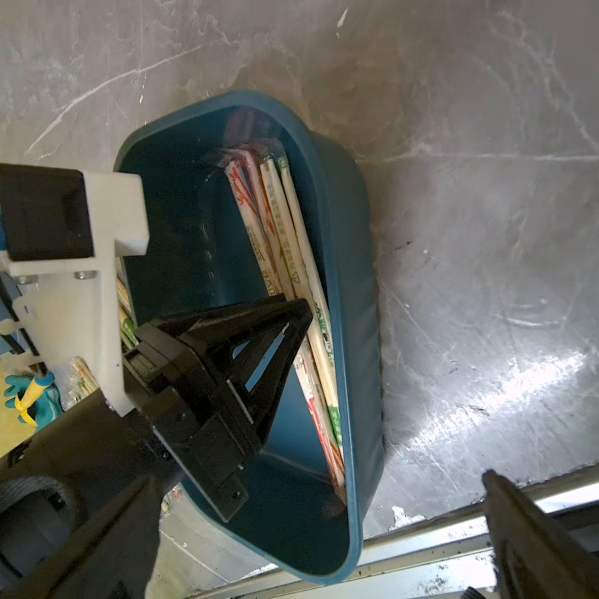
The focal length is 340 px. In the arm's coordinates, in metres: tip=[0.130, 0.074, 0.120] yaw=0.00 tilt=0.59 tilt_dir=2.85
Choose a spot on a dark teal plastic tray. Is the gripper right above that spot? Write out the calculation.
Dark teal plastic tray: pixel (196, 271)
Where the gripper would land: (426, 340)
Error right in the image ≈ -0.160 m
Error up in the image ≈ 0.022 m
Image right, in the arm's axes = (cos(yaw), sin(yaw)) = (cos(0.00), sin(0.00)) = (1.000, 0.000)
Image up, in the arm's axes = (-sin(yaw), cos(yaw)) = (0.000, 1.000)
Move = error right × image right + error up × image up = -0.160 × (1.000, 0.000) + 0.022 × (0.000, 1.000) = (-0.160, 0.022) m
New position = tip + move = (0.130, 0.074) + (-0.160, 0.022) = (-0.030, 0.096) m
Length of the move = √((-0.160)² + 0.022²) = 0.162 m
Lined up (within 0.02 m)? 0.162 ≥ 0.02, so no
